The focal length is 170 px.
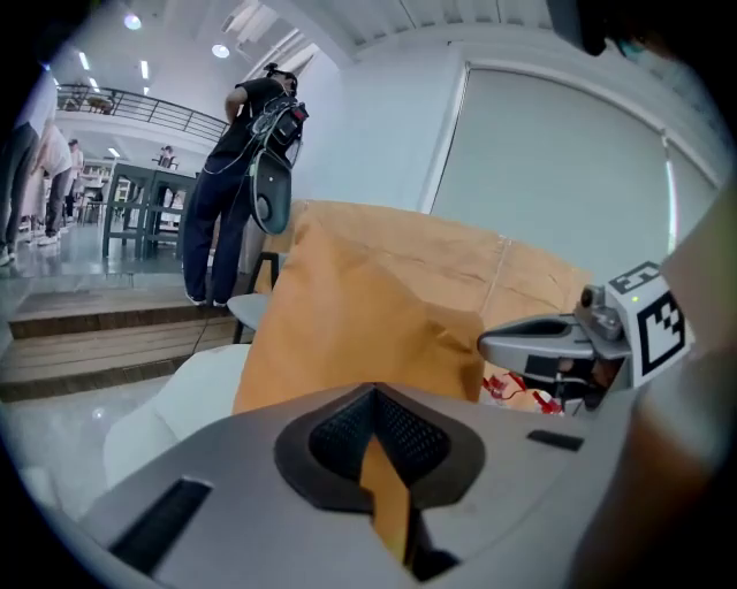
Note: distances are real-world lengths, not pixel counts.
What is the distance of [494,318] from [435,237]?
43.7cm

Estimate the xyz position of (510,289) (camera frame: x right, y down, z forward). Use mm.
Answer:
(572, -23, 606)

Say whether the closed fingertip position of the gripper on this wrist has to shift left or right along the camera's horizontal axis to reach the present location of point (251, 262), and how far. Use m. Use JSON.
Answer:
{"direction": "left", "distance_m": 1.127}

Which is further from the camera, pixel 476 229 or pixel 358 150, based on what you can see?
pixel 358 150

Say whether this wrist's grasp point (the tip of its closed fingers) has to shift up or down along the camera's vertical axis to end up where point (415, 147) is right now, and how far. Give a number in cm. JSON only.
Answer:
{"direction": "up", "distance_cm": 88.7}

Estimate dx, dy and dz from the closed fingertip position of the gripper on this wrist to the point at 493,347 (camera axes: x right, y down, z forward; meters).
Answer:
(0.112, -0.001, 0.037)

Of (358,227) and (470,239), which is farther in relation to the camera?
(358,227)

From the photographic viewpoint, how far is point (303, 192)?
122.1 centimetres

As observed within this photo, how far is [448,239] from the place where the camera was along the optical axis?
2.360ft

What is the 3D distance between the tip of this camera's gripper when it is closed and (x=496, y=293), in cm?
73.4

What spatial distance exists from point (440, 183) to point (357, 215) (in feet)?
1.78

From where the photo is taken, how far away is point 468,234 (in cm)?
67.9

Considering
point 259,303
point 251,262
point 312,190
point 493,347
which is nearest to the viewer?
point 493,347

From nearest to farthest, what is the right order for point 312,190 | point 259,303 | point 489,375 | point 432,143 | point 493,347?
point 493,347
point 489,375
point 259,303
point 432,143
point 312,190

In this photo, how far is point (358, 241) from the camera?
935mm

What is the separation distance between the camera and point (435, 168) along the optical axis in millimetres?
846

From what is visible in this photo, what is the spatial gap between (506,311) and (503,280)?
13.0 centimetres

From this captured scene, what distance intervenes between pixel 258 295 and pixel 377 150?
1.09m

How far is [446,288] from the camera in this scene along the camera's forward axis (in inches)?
28.86

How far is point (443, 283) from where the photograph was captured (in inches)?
29.04

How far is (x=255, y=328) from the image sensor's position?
1.666 ft

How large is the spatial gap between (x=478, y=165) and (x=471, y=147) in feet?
0.46

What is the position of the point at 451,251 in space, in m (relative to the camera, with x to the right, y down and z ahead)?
(0.353, -0.193, 0.715)

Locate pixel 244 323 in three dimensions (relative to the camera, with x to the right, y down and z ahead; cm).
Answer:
(-44.1, 10.1, 52.0)

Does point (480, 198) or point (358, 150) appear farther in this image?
point (358, 150)

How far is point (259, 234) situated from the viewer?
53.34 inches

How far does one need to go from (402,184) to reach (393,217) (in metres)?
0.22
